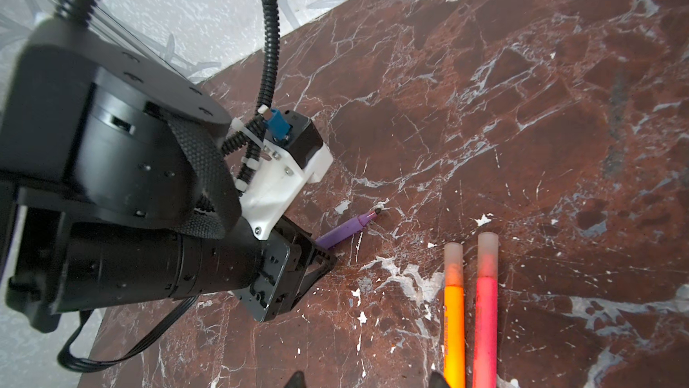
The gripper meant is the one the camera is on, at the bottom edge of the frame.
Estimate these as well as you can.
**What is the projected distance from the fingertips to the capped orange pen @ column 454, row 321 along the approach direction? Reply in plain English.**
Looking down the gripper's axis, the fingertips are behind the capped orange pen @ column 454, row 321 by 0.096 m.

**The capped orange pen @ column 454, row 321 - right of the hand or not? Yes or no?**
Yes.

